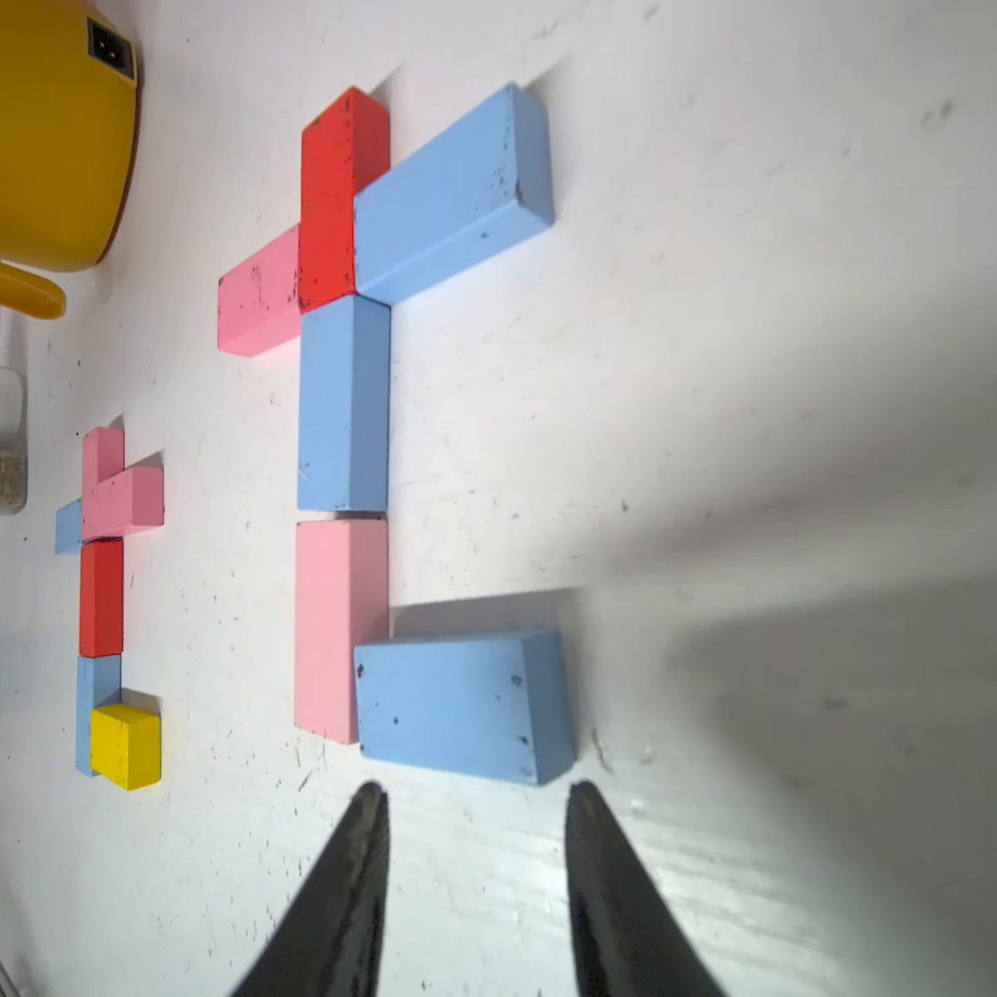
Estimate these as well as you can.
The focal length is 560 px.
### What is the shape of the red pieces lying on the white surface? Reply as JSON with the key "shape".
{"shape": "rectangular block"}

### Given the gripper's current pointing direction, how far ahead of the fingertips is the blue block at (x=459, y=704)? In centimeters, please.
3.4

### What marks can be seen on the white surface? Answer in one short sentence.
The white surface has scattered dark scuffs and specks.

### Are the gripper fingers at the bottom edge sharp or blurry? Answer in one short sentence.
The gripper fingers look blurry and out of focus.

